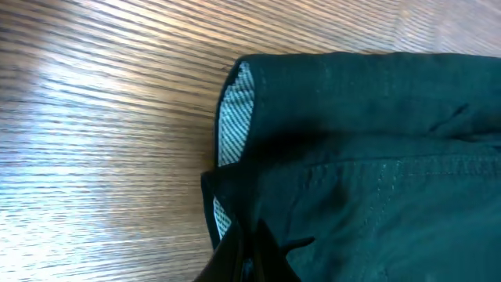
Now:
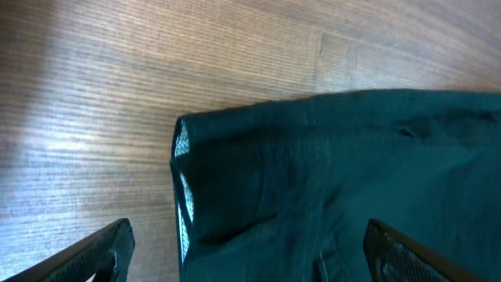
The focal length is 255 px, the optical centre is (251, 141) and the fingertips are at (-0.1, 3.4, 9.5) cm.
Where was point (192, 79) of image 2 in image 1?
[255, 11]
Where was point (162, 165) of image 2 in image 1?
[209, 120]
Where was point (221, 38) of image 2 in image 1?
out of view
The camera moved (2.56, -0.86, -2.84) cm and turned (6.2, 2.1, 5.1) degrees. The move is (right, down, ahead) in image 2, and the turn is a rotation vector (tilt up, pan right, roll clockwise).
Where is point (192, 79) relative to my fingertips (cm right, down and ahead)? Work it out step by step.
Match in image 1: (255, 11)
Lens distortion: small
With the camera's turn undone = (255, 11) rotated by (-6.2, -2.1, -5.1) degrees = (236, 44)
Disparity in x = 236 - 192 = 44 px
Pixels from centre = 236 - 251 = -15 px
Depth = (focal length * move right - pixels from centre * move ahead) / disparity = (255 * 2.56 - (-15) * (-2.84)) / 44 = (652.8 - 42.6) / 44 = 610.2 / 44 = 13.9 cm
Right of the camera = (x - centre x) * depth / focal length = (192 - 251) * 13.9 / 255 = -3.2 cm
Down from the camera = (y - centre y) * depth / focal length = (79 - 141) * 13.9 / 255 = -3.4 cm
From the fingertips = (right, down, depth) - fingertips = (-3.2, -3.4, 13.9) - (-0.1, 3.4, 9.5) = (-3.1, -6.8, 4.4) cm
Would closing now pinch that exact spot? no
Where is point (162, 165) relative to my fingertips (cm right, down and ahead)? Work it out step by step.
Match in image 1: (209, 120)
Lens distortion: small
With the camera's turn undone = (209, 120) rotated by (-6.2, -2.1, -5.1) degrees = (199, 152)
Disparity in x = 199 - 162 = 37 px
Pixels from centre = 199 - 251 = -52 px
Depth = (focal length * move right - pixels from centre * move ahead) / disparity = (255 * 2.56 - (-52) * (-2.84)) / 37 = (652.8 - 147.68) / 37 = 505.12 / 37 = 13.7 cm
Right of the camera = (x - centre x) * depth / focal length = (162 - 251) * 13.7 / 255 = -4.8 cm
Down from the camera = (y - centre y) * depth / focal length = (165 - 141) * 13.7 / 255 = 1.3 cm
From the fingertips = (right, down, depth) - fingertips = (-4.8, 1.3, 13.7) - (-0.1, 3.4, 9.5) = (-4.7, -2.1, 4.2) cm
Would closing now pinch that exact spot? no
